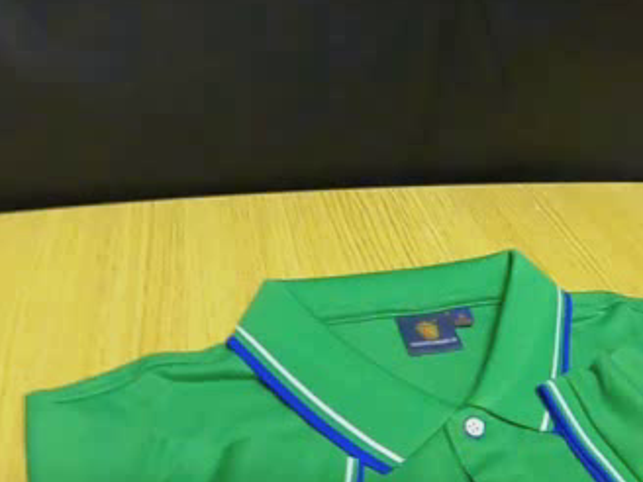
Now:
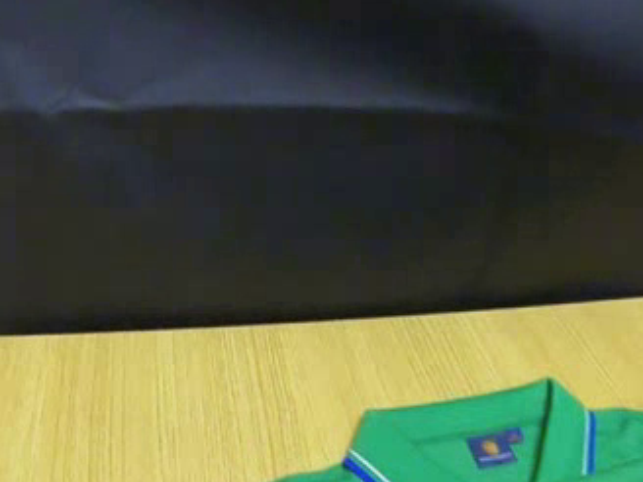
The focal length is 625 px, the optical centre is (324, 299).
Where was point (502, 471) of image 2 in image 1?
[441, 359]
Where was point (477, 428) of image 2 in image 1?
[411, 305]
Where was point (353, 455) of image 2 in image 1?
[241, 334]
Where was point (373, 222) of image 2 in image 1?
[283, 74]
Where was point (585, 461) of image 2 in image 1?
[556, 353]
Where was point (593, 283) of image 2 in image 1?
[571, 164]
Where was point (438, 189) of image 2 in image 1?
[357, 32]
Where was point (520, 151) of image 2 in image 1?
out of view
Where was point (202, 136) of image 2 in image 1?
out of view
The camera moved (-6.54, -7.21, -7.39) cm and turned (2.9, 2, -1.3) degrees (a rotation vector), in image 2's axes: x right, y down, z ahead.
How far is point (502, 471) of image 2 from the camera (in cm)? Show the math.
Match in image 1: (441, 359)
Lens distortion: too large to triangulate
Depth ≈ 35.3 cm
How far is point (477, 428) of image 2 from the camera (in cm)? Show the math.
Match in image 1: (411, 305)
Lens distortion: too large to triangulate
Depth ≈ 38.0 cm
